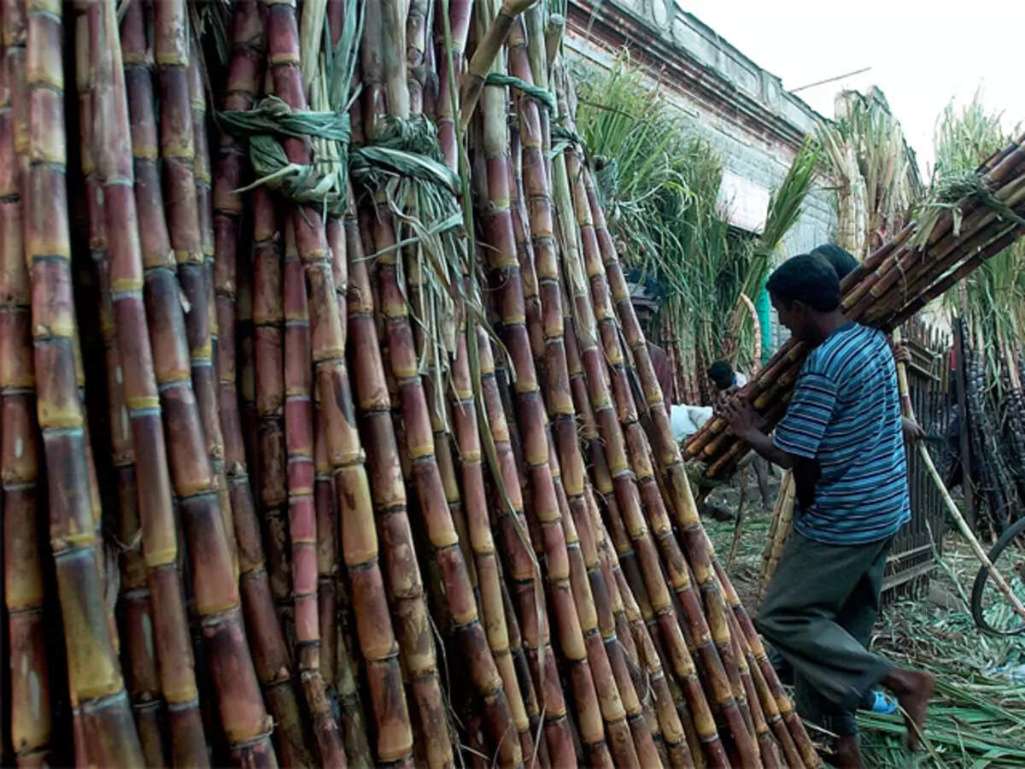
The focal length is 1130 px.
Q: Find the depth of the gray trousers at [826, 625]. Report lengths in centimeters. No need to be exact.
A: Close to 374 centimeters.
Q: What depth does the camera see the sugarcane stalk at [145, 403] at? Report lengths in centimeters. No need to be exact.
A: The camera is 211 centimeters from the sugarcane stalk at [145, 403].
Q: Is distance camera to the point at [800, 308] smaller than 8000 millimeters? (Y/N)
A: Y
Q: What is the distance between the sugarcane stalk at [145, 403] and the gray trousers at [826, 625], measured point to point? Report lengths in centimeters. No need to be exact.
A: Estimated: 249 centimeters.
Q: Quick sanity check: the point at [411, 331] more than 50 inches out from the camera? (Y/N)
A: Y
